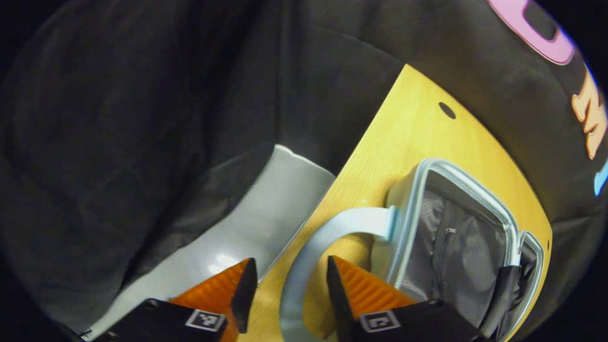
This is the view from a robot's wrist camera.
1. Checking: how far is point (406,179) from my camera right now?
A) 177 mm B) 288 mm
A)
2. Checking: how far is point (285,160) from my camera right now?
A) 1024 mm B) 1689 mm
A)
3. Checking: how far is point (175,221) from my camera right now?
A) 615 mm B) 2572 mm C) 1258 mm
A)
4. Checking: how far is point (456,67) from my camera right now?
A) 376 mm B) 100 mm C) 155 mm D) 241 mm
A)
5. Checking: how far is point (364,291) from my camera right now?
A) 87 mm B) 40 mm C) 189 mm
A)
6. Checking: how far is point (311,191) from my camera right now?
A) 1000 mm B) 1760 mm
A)
